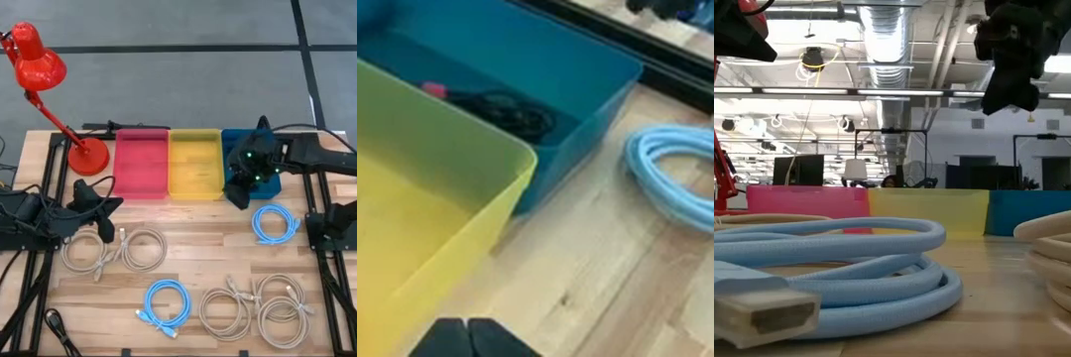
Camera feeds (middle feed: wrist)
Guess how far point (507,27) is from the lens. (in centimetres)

It's about 64.1 cm away.

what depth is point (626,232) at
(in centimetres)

That's 52.7 cm.

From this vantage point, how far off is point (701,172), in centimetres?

The depth is 62.6 cm.

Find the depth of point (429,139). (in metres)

Depth: 0.488 m.

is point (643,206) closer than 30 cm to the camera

No

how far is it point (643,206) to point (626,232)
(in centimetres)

That's roughly 4.1 cm.

